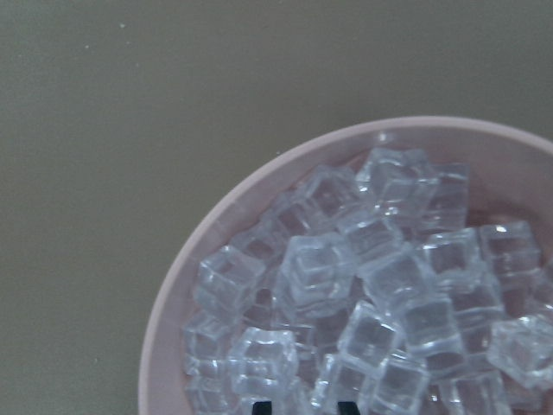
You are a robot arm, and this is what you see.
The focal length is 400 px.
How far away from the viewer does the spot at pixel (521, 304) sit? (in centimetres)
About 17.6 cm

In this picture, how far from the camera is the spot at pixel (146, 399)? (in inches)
About 5.7 in

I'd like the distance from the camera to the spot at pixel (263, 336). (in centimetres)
About 17.3 cm

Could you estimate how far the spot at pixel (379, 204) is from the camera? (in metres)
About 0.163 m

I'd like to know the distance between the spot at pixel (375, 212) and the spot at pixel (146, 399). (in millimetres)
About 112 mm

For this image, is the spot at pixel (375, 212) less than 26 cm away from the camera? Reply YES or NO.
YES

